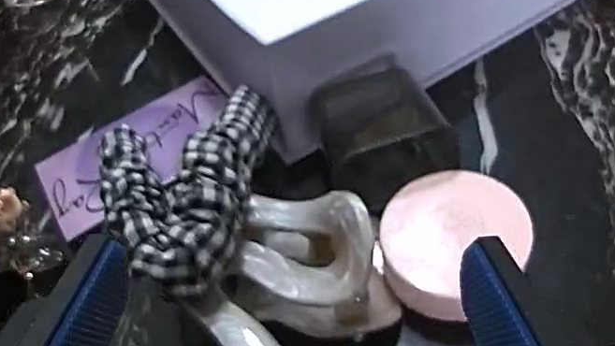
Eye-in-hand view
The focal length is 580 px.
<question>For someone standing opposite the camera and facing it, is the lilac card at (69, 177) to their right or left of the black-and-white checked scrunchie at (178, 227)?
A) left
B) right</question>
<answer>B</answer>
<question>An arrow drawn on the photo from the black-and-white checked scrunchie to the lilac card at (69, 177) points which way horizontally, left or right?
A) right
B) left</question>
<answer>B</answer>
